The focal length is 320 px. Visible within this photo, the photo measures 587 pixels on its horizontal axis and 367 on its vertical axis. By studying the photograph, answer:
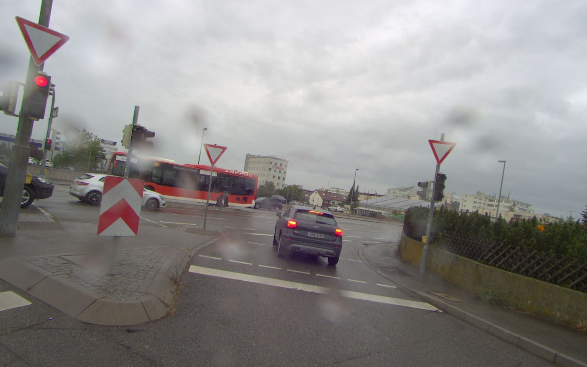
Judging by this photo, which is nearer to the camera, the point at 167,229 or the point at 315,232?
the point at 315,232

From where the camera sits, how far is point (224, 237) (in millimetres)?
10738

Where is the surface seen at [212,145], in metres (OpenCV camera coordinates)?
(-2.84, -1.28, 11.29)

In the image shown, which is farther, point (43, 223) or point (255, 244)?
point (255, 244)

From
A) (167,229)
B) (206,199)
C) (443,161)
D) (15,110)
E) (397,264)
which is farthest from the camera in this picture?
(206,199)

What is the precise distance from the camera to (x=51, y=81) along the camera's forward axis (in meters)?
6.30

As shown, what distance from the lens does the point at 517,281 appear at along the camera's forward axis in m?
6.92

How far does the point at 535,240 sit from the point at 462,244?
219cm

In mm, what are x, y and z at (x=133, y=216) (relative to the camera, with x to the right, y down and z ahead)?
(-2146, 428, 4268)

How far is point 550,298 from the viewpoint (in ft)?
20.5

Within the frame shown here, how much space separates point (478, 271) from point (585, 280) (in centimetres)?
217

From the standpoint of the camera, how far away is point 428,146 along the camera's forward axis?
32.7 feet

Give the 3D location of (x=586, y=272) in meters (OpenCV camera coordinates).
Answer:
(5.37, 1.57, 5.83)

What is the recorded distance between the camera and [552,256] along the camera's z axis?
21.2 feet

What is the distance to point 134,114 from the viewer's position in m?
8.28

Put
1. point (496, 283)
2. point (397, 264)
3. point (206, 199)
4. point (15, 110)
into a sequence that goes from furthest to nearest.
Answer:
point (206, 199)
point (397, 264)
point (496, 283)
point (15, 110)

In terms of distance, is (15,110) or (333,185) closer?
(15,110)

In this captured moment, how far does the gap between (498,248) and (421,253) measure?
12.6 feet

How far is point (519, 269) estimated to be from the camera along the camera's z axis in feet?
23.7

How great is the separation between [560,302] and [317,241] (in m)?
5.17

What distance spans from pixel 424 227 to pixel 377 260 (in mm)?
2042

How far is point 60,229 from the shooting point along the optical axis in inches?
307

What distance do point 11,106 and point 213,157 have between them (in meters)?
5.91
